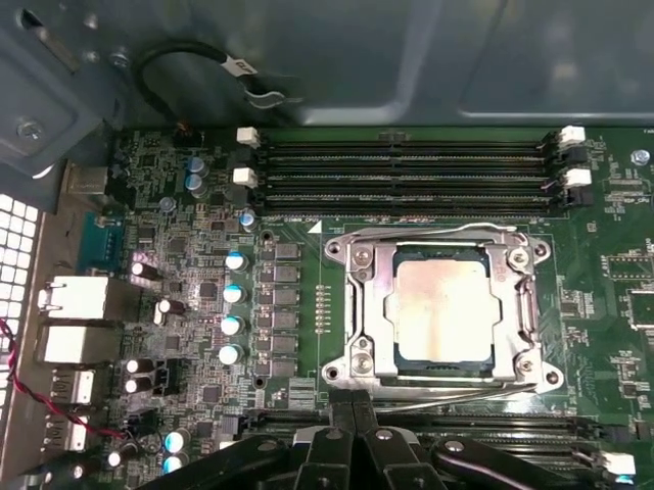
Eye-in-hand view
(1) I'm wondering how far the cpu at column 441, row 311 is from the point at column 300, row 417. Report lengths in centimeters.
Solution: Looks like 7.5 cm.
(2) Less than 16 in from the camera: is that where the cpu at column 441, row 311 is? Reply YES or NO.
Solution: YES
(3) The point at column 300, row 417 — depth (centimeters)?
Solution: 17.1 cm.
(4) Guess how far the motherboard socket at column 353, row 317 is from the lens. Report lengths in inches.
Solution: About 7.0 in from the camera.
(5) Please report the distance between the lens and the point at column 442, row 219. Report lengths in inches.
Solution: That's 7.5 in.
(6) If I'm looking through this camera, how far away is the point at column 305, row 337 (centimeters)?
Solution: That's 18.0 cm.
